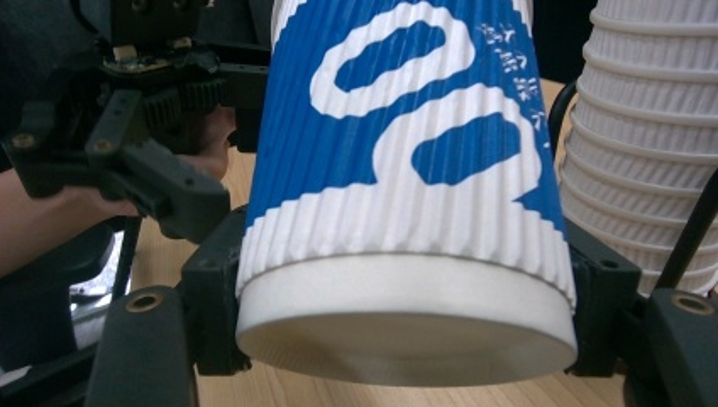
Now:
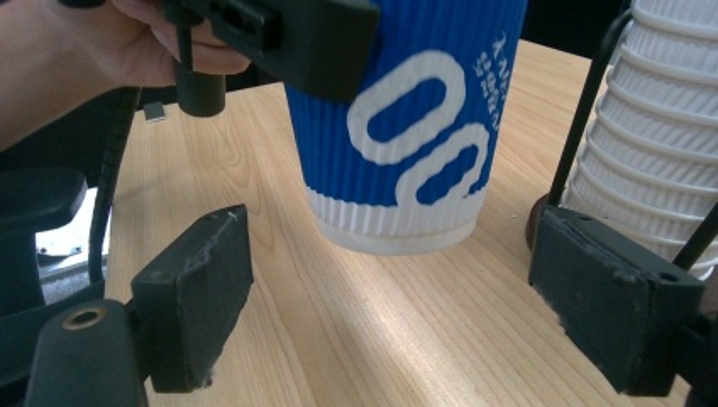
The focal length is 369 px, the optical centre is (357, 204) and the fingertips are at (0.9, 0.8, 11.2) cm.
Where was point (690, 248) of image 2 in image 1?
[678, 254]
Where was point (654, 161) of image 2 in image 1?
[630, 164]
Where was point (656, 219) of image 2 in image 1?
[636, 223]
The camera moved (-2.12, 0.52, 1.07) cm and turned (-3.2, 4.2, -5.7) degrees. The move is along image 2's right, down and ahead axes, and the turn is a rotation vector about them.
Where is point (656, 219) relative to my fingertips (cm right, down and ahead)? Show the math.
Same point in image 1: (636, 223)
Lens distortion: small
Corrected for the turn = (636, 223) rotated by (3.2, -4.2, 5.7) degrees = (593, 227)
Shift in x = 593 − 656 = -63 px
Pixels from centre = 593 − 357 = 236 px
Depth = (focal length × move right − pixels from centre × move ahead) ÷ shift = (369 × (-2.12) − 236 × 1.07) ÷ (-63) = (-782.28 − 252.52) ÷ (-63) = -1034.8 ÷ (-63) = 16.4 cm
Right of the camera = (x − centre x) × depth ÷ focal length = (656 − 357) × 16.4 ÷ 369 = 13.3 cm
Down from the camera = (y − centre y) × depth ÷ focal length = (219 − 204) × 16.4 ÷ 369 = 0.7 cm
From the fingertips = (right, down, depth) − fingertips = (13.3, 0.7, 16.4) − (0.9, 0.8, 11.2) = (12.4, -0.1, 5.2) cm
If I closed now, would that point be between the fingertips? no
